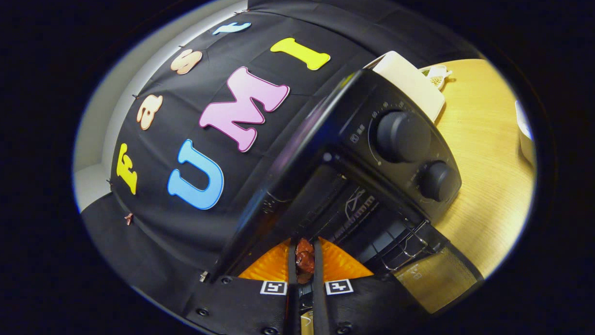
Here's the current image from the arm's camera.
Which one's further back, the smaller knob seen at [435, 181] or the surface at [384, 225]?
The surface at [384, 225].
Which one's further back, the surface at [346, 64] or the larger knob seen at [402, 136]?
The surface at [346, 64].
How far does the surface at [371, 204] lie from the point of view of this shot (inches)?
Approx. 8.4 in.
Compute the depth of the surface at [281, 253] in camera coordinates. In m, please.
Approx. 0.100 m.
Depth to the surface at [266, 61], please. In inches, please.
Approx. 22.7 in.
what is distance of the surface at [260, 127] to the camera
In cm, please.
Approx. 62.8 cm.
